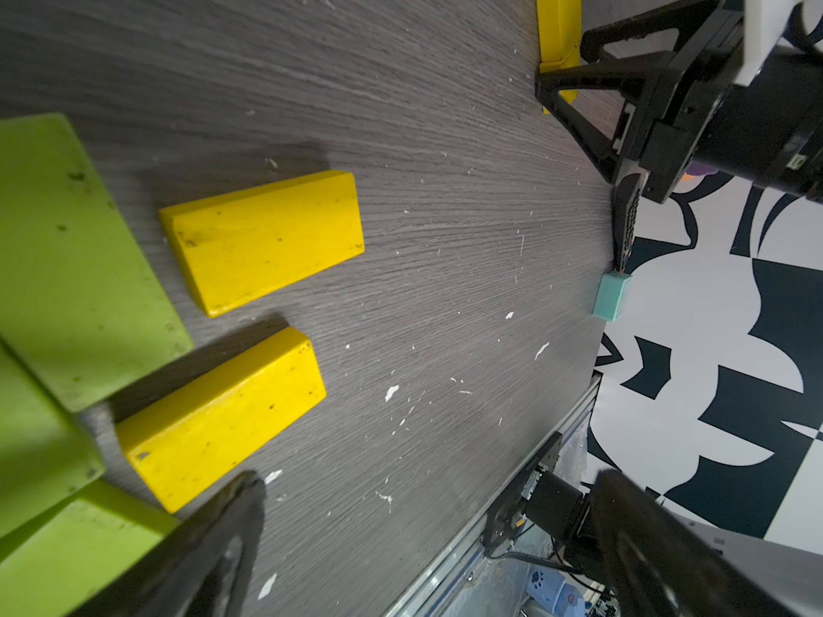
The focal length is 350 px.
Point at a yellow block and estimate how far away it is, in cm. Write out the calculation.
Position in the image: (250, 240)
Edges: (180, 264), (360, 223)
Apparent span = √((360 - 180)² + (264 - 223)²) = 185 px
Actual span ≈ 6.0 cm
Depth = focal length · actual span / apparent span = 350 · 6.0 / 185 = 11.4 cm
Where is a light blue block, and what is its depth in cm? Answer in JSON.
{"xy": [610, 301], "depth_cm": 49.3}
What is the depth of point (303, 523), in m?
0.18
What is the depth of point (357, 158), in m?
0.14
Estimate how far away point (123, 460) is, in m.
0.11
